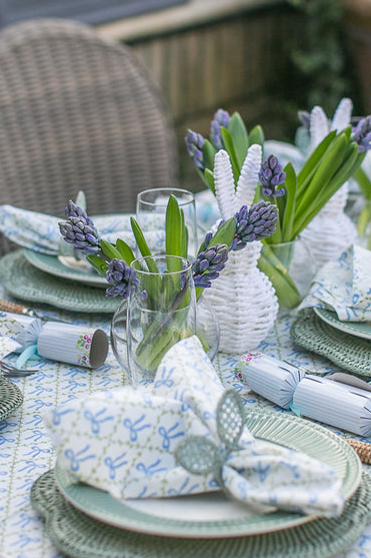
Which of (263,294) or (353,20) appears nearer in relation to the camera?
(263,294)

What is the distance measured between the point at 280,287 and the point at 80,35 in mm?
861

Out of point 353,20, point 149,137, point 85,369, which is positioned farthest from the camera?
point 353,20

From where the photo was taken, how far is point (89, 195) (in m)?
1.93

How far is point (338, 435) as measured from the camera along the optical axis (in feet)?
3.25

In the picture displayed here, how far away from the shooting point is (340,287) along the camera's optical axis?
1233mm

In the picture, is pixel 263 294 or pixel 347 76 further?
pixel 347 76

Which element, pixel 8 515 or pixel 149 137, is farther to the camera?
pixel 149 137

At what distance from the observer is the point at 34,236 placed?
1.36 m

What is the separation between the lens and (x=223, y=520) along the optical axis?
2.76 feet

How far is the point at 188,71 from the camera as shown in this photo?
126 inches

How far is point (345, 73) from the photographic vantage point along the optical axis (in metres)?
3.41

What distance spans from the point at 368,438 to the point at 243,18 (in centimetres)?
251

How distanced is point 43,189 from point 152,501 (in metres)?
1.07

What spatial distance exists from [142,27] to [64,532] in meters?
2.19

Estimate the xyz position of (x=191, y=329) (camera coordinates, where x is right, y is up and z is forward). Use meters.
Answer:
(0.01, -0.05, 1.03)

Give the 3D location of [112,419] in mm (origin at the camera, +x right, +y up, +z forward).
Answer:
(-57, -110, 884)

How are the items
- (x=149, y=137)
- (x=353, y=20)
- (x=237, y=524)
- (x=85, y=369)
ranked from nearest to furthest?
(x=237, y=524) < (x=85, y=369) < (x=149, y=137) < (x=353, y=20)

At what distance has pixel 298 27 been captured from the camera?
11.7 feet

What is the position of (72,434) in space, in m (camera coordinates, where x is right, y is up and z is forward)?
(-0.09, -0.12, 0.88)

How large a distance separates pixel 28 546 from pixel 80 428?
98 millimetres

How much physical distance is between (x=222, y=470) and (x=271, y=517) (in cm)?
5

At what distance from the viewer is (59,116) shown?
1905mm
